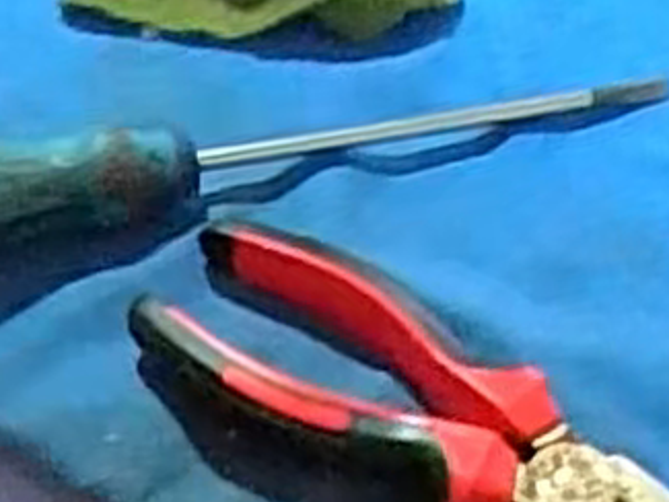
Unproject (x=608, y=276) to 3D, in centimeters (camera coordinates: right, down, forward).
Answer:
(7.5, 0.7, 40.7)

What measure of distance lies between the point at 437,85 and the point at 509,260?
2.65 inches

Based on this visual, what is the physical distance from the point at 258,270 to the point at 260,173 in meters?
0.039

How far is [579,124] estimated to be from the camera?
44.0 centimetres

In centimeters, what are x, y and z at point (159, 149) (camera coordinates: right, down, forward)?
(-4.7, -2.7, 40.6)

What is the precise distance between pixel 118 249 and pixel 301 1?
10.0cm

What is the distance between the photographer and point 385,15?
45.5cm

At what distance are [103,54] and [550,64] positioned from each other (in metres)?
0.136

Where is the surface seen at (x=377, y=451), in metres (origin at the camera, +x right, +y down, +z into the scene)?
(0.011, 0.049, 0.365)

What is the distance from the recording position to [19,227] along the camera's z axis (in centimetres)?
39.5

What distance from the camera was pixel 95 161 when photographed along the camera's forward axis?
15.65 inches

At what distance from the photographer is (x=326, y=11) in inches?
17.83

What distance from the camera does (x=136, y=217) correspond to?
0.405 m

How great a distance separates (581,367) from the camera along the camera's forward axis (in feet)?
1.263

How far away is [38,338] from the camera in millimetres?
392

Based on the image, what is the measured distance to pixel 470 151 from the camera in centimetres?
43.4
